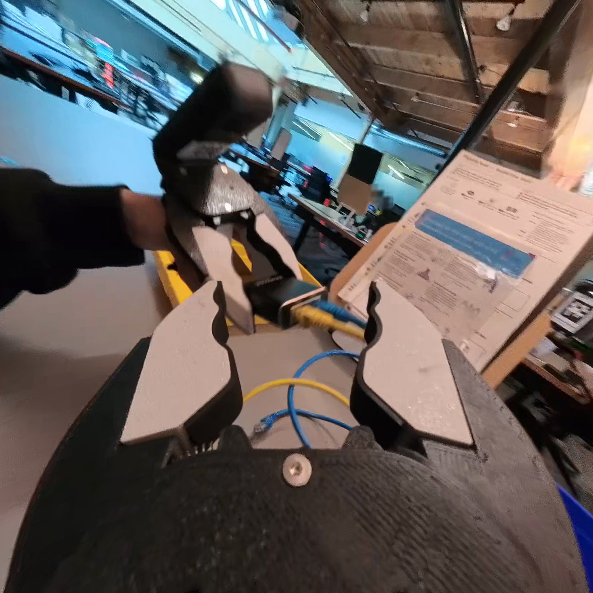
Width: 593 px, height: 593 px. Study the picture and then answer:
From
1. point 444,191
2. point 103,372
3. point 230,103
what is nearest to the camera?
point 230,103

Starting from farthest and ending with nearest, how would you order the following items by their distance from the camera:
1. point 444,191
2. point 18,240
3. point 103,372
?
point 444,191, point 103,372, point 18,240

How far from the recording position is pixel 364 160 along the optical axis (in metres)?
1.888

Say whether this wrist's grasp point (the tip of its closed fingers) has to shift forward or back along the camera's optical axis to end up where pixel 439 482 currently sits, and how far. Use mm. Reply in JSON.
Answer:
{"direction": "back", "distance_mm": 96}

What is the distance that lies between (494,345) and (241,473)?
52.0 cm

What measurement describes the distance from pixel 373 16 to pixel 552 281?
239.38 inches

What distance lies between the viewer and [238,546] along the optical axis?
0.041m

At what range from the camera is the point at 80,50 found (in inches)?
156.90

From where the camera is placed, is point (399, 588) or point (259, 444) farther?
point (259, 444)

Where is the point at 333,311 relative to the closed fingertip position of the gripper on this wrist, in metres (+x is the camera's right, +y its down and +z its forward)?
(0.026, 0.019, 0.036)

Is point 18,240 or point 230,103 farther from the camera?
point 18,240

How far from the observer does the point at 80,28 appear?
13.116ft

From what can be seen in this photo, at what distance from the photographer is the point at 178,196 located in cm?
19.1

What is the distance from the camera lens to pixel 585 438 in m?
1.541

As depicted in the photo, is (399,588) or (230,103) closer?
(399,588)

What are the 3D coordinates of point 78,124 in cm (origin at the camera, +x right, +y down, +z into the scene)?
(-89.7, -70.8, 102.5)

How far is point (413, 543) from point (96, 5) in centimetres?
687.2

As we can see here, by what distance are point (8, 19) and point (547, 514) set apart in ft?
20.357

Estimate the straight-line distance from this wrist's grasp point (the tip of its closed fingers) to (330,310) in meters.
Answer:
0.048

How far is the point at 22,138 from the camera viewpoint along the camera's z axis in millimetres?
673

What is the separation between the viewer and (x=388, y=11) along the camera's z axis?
3.932 meters

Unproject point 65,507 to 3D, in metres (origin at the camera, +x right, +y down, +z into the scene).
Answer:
(-0.044, 0.041, 0.048)

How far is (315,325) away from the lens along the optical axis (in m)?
0.172

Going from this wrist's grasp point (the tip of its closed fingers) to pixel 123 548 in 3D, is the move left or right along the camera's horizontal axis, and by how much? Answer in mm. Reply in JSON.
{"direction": "left", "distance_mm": 28}

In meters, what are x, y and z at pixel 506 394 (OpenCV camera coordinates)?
(2.004, 0.935, 2.372)

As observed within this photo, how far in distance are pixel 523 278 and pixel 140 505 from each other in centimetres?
59.1

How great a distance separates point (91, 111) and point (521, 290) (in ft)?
6.522
